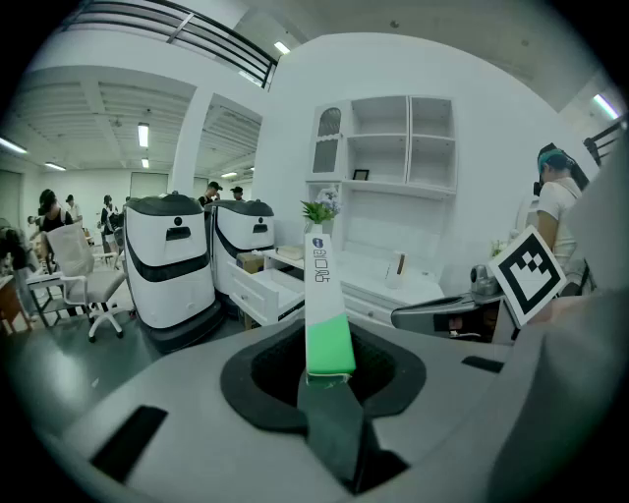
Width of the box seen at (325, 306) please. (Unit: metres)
roughly 0.028 metres
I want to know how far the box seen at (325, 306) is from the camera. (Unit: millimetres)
roughly 100 millimetres
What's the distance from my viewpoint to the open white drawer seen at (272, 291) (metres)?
roughly 0.516 metres
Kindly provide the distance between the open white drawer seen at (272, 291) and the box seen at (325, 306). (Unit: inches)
roughly 18.1 inches
